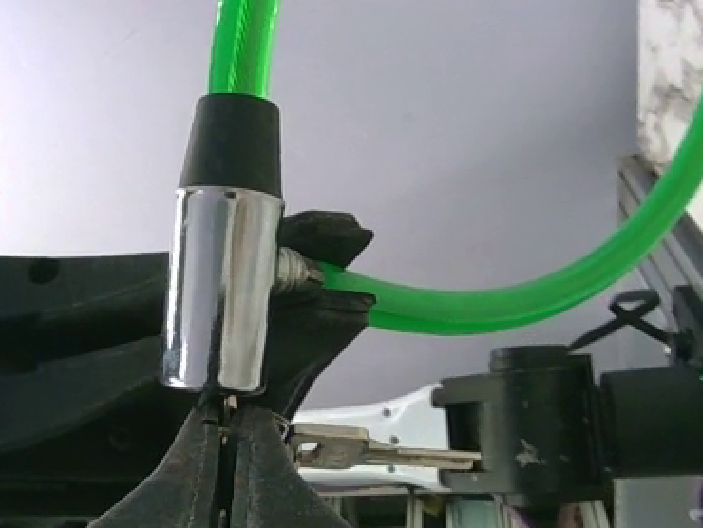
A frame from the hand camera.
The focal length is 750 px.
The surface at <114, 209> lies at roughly 70 cm from the camera.
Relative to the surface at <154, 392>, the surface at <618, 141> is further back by 49 cm.
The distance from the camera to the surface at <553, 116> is 65 cm.
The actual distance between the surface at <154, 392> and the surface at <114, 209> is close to 57 cm.
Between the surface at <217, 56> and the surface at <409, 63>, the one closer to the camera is the surface at <217, 56>.
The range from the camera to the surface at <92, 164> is 68 cm.
